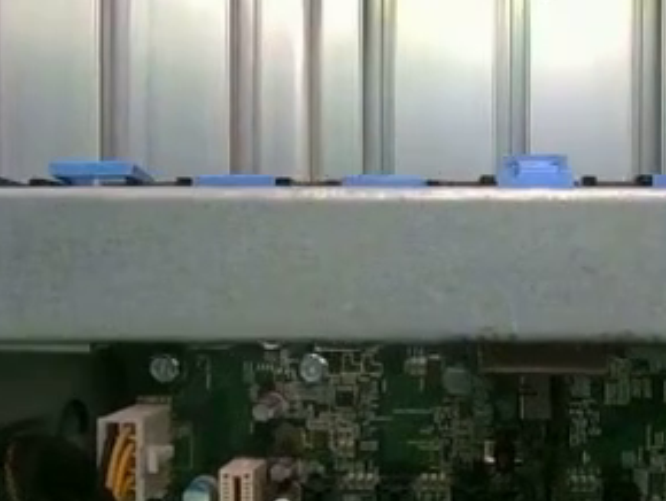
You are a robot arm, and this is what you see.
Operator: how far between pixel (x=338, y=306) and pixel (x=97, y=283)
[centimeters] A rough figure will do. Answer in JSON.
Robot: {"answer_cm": 3}
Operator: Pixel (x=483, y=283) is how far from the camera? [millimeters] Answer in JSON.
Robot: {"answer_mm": 96}
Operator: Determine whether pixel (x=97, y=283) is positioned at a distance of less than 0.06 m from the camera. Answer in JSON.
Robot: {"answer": false}
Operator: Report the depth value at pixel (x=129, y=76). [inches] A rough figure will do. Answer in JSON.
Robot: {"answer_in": 11}
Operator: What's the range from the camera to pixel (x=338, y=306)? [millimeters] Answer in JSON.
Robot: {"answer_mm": 98}
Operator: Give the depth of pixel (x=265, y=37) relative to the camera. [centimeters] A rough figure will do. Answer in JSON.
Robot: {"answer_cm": 28}
